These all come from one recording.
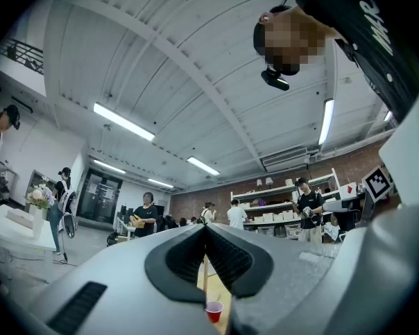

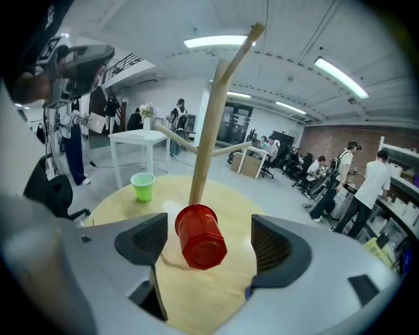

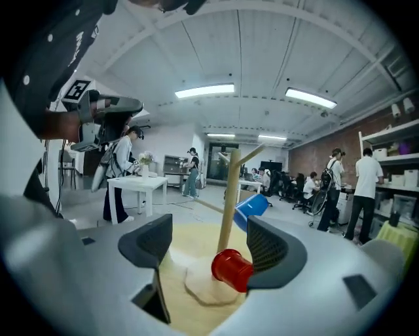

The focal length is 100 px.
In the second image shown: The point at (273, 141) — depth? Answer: Estimated at 2.62 meters.
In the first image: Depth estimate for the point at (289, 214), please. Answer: Close to 2.20 meters.
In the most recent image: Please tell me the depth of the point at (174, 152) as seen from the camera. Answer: The depth is 4.13 meters.
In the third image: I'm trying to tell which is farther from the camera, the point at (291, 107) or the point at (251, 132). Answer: The point at (251, 132) is the farther one.
